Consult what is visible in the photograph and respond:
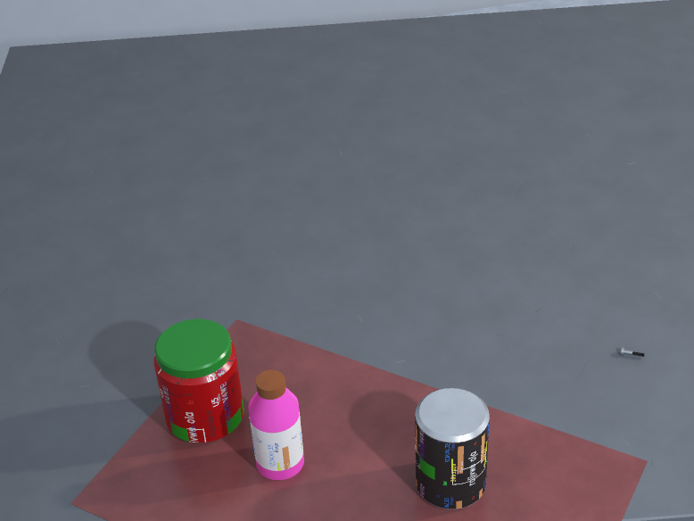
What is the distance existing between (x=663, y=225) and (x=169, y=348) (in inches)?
27.99

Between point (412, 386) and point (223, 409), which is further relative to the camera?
point (412, 386)

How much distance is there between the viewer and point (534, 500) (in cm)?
118.1

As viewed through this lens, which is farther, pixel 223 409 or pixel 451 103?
pixel 451 103

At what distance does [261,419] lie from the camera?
1165 mm

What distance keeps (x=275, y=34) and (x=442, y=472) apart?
3.597 feet

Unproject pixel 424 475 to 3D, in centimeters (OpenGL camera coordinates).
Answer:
(7.9, -22.0, -116.1)

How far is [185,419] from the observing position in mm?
1235

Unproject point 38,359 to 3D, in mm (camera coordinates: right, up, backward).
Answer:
(-376, -120, -1383)

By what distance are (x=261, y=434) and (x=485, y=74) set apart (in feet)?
2.980

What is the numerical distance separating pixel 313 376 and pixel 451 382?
6.40 inches

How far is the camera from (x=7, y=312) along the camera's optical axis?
145.4 cm

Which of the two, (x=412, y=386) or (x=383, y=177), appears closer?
(x=412, y=386)

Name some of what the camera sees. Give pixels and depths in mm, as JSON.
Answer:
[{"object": "jar", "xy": [198, 380], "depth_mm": 1201}, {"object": "can", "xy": [451, 448], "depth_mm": 1113}, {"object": "bottle", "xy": [276, 427], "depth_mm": 1166}]

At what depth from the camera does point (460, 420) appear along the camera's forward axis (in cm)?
112.4

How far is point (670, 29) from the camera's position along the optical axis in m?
1.967

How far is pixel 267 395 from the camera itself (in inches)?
45.40

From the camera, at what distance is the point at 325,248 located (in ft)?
5.017
